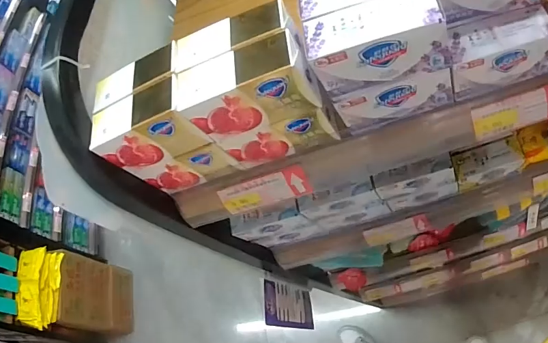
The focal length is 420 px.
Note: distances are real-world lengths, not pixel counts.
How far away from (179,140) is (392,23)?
0.199m

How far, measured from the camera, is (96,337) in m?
1.821

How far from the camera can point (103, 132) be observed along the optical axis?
0.341m

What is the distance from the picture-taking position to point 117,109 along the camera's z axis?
0.346m

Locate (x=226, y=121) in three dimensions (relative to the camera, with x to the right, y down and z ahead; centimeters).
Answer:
(-3.9, -3.9, 33.2)

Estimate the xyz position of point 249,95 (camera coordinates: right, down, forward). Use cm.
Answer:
(-1.8, -5.5, 30.3)

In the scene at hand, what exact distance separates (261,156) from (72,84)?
0.191 metres

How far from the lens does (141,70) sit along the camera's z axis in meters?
0.358

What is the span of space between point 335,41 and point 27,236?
6.005 ft

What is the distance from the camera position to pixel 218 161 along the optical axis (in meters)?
0.391

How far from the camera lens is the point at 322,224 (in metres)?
0.572

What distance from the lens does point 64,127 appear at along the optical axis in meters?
0.343

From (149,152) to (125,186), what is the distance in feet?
0.210

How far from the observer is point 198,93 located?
0.310 m

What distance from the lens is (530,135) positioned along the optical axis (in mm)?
508

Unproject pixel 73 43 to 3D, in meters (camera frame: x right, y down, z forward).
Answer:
(-0.194, -0.114, 0.351)

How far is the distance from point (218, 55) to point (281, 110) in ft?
0.216

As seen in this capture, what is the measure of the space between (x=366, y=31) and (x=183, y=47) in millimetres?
157
